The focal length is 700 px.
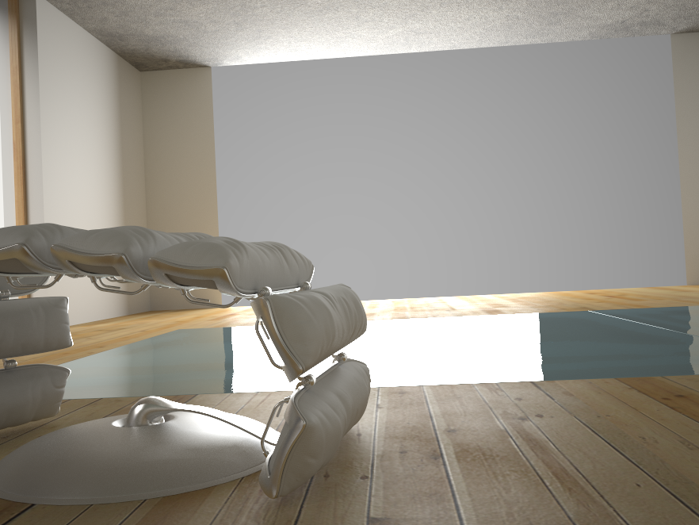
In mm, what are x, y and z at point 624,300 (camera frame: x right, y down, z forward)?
(1992, 272, 5098)

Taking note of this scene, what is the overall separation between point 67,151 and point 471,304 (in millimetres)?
3382

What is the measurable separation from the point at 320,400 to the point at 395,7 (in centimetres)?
517

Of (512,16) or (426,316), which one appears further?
(512,16)

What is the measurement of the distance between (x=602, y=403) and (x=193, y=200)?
5.99 m

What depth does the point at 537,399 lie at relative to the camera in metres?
1.68

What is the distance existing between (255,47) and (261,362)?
4654 mm

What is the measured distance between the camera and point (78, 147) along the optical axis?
18.5 feet

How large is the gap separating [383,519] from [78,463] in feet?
1.72

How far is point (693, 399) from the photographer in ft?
5.23

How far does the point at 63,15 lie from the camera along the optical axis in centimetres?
547

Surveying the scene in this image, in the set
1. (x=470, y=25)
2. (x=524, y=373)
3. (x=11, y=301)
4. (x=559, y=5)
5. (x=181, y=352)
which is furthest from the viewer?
(x=470, y=25)

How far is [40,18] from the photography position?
201 inches

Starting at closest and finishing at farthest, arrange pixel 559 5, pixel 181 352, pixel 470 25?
pixel 181 352 → pixel 559 5 → pixel 470 25

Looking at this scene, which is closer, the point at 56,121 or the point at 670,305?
the point at 670,305

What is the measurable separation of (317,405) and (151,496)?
0.29 m

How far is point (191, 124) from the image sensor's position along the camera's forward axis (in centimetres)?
712

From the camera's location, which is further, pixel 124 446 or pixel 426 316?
pixel 426 316

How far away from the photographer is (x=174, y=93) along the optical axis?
23.4 ft

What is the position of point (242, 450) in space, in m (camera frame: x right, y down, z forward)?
(-0.18, 0.33, 1.22)

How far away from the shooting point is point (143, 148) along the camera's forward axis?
7.15m

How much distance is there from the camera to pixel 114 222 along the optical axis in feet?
20.7

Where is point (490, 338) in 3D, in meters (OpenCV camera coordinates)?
(0.61, 0.33, 3.04)
